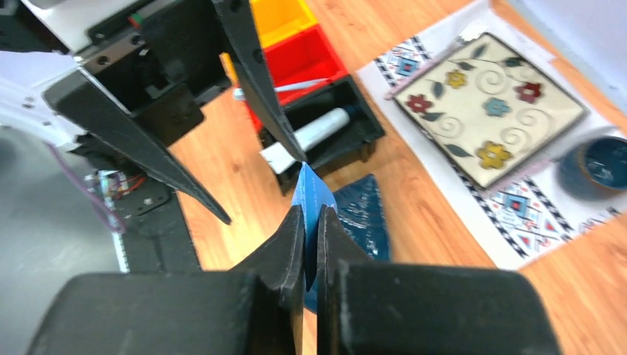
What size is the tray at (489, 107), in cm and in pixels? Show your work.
Physical size ≈ 21.5 cm
Opposite edges: (451, 53), (529, 157)
Apparent size = sqrt((529 - 451)^2 + (157 - 53)^2) = 130 px
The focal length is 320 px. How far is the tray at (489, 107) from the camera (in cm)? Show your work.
Depth = focal length * physical size / apparent size = 320 * 21.5 / 130 = 52.9 cm
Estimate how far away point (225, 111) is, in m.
0.609
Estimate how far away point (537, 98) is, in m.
0.502
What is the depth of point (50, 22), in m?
0.143
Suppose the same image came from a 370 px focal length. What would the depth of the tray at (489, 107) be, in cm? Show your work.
Depth = focal length * physical size / apparent size = 370 * 21.5 / 130 = 61.2 cm
